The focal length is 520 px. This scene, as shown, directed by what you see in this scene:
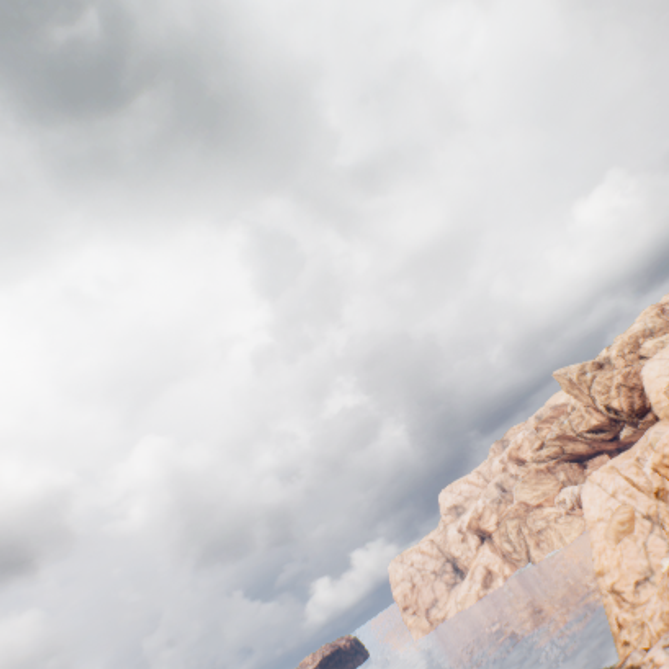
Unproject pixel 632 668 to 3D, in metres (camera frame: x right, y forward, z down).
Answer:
(14.74, 24.63, 16.51)

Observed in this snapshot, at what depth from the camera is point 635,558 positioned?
70.4 meters

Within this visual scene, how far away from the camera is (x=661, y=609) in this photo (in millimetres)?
54322

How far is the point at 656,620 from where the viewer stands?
5496cm

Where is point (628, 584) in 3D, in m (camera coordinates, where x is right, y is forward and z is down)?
(41.59, 70.63, 35.37)

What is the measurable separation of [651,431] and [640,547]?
1671cm

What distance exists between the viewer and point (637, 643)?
6361cm

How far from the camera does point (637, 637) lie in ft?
210

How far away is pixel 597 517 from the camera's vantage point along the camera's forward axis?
7682 centimetres

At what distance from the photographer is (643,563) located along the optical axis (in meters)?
69.1

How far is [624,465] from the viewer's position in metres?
71.7

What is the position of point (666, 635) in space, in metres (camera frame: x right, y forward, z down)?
(16.85, 25.24, 15.28)

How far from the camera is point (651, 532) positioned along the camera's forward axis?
68631 mm
